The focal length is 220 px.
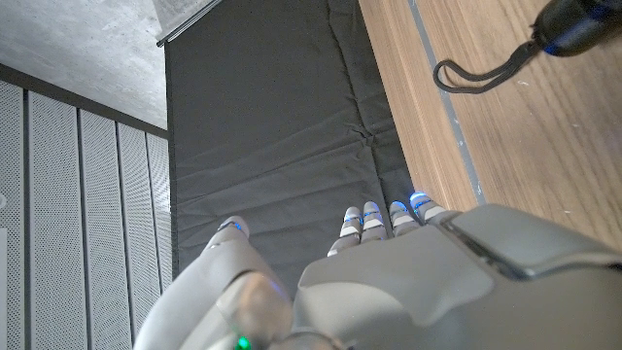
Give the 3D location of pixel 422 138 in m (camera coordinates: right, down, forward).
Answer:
(0.181, -0.072, 0.354)

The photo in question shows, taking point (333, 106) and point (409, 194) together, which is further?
point (333, 106)

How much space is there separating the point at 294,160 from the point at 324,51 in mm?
344

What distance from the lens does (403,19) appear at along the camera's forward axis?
0.31 metres

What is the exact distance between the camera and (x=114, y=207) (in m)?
1.31

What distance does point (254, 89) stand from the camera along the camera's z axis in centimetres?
79.9

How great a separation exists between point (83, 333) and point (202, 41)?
139.4cm

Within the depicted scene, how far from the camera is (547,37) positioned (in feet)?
0.32

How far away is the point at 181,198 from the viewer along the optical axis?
2.739 ft

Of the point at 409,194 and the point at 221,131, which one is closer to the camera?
the point at 409,194

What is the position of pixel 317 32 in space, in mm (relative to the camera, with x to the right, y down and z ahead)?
(18, -473, 724)

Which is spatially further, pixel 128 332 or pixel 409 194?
pixel 128 332

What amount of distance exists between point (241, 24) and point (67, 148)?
3.768 feet

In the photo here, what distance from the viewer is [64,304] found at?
3.305 feet

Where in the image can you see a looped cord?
(512, 67)

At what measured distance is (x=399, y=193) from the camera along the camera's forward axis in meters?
0.58

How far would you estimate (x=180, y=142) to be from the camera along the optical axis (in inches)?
34.92

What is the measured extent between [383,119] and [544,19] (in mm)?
535
